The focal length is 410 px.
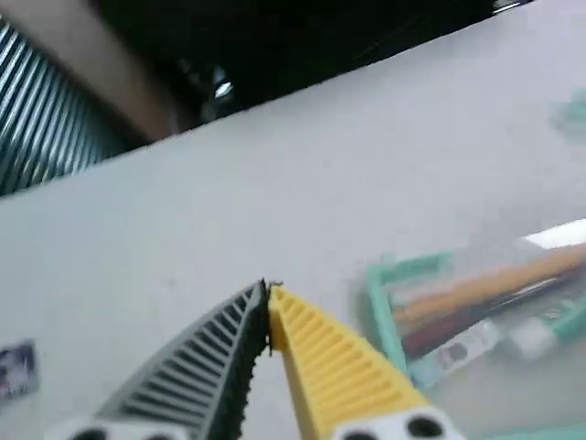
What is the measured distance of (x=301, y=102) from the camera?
17.62 inches

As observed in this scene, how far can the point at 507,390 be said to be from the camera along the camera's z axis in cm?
23.6

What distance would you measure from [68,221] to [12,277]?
0.240 feet

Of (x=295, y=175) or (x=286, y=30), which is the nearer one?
(x=295, y=175)

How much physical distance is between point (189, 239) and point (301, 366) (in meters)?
0.290

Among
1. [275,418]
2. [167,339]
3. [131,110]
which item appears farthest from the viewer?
[131,110]

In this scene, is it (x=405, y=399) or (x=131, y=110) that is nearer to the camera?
(x=405, y=399)

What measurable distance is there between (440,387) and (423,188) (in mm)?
155

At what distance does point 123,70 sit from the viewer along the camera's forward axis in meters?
1.117

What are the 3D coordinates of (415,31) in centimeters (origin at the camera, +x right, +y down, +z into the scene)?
(18.1, -27.9, 61.5)

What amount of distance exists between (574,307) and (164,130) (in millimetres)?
1126

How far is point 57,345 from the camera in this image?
1.122ft

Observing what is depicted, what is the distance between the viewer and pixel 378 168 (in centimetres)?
36.3

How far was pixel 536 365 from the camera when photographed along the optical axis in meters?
0.239

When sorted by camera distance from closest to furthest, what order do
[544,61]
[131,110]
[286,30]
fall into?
[544,61] → [286,30] → [131,110]

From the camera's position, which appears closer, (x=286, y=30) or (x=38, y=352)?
(x=38, y=352)

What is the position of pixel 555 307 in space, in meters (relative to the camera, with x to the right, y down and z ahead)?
(0.161, 0.053, 0.255)

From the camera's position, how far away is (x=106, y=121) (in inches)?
41.40

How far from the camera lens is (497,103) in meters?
0.370

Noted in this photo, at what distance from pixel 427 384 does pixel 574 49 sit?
34.2 cm

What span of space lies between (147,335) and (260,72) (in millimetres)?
466

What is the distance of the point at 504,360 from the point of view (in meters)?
0.245

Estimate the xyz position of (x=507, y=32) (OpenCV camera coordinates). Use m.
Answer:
(0.219, -0.192, 0.424)
